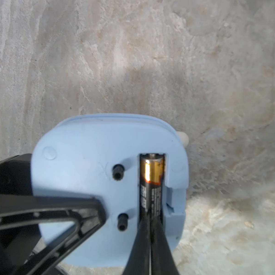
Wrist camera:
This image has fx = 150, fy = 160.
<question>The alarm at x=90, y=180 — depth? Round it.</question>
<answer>9 cm.</answer>
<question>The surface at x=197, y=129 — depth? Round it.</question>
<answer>11 cm.</answer>
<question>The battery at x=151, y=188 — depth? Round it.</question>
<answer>9 cm.</answer>
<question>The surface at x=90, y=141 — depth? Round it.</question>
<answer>8 cm.</answer>
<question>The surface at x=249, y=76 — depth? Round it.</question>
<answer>9 cm.</answer>
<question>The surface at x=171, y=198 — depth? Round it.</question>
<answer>9 cm.</answer>
